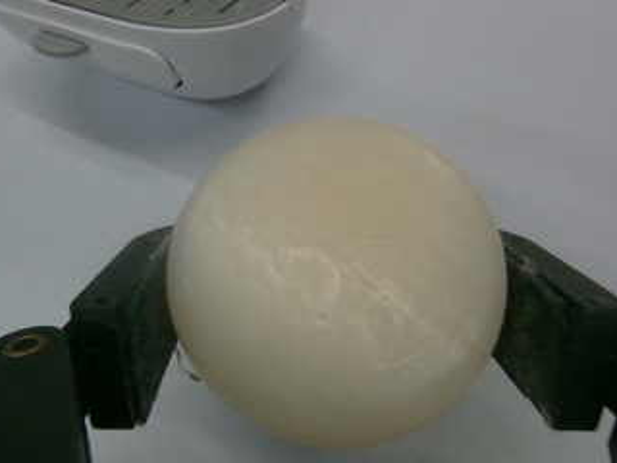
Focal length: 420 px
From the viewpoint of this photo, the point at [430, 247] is 75 mm away.
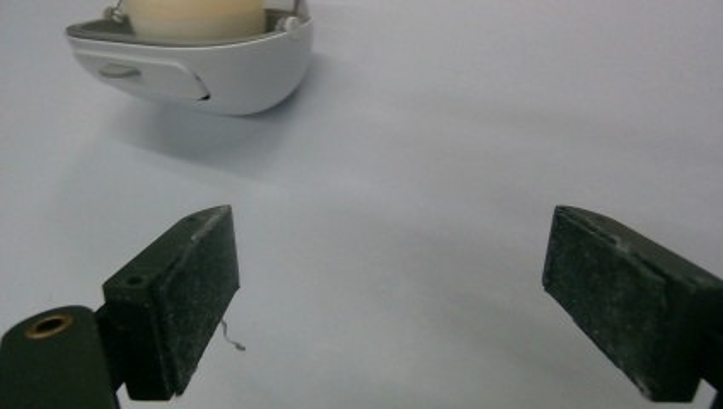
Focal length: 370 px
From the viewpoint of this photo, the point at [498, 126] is 172 mm away.
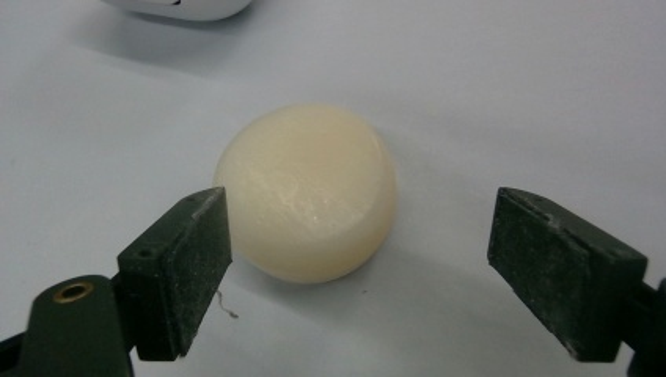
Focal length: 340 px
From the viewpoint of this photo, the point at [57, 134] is 194 mm away.
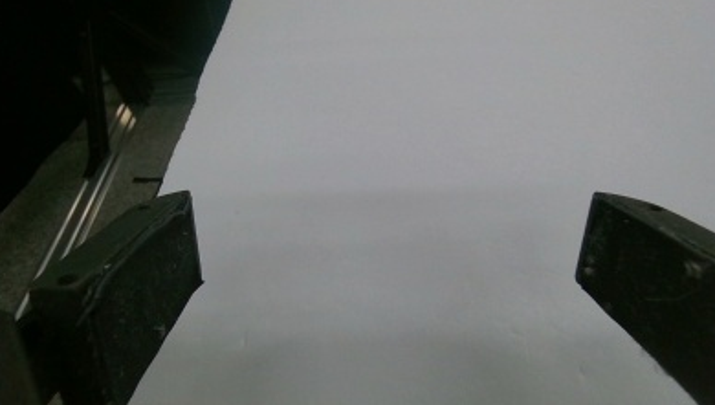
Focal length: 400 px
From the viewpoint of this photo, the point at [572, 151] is 176 mm away.
